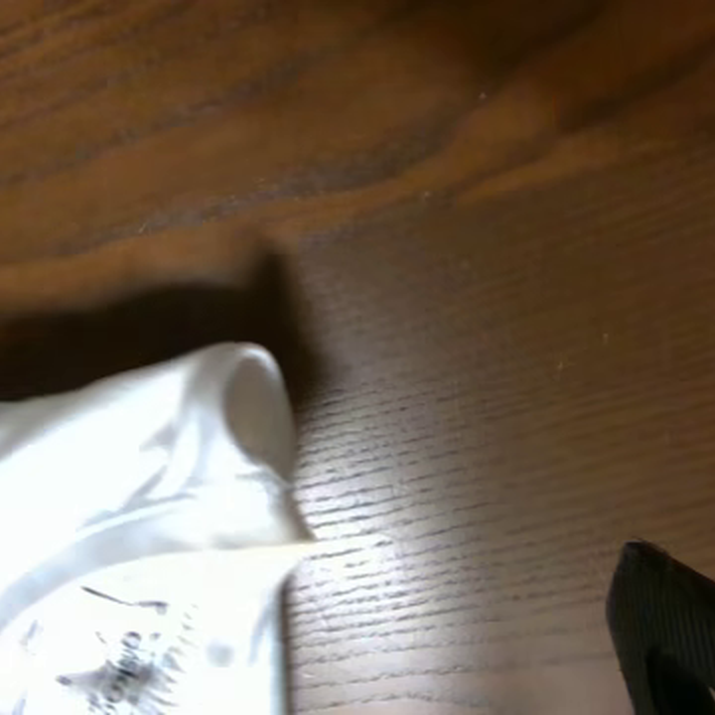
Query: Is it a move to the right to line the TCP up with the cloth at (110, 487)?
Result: No.
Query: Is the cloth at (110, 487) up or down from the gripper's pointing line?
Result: Down.
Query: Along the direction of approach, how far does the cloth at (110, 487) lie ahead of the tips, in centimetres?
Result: Around 7.6 centimetres.
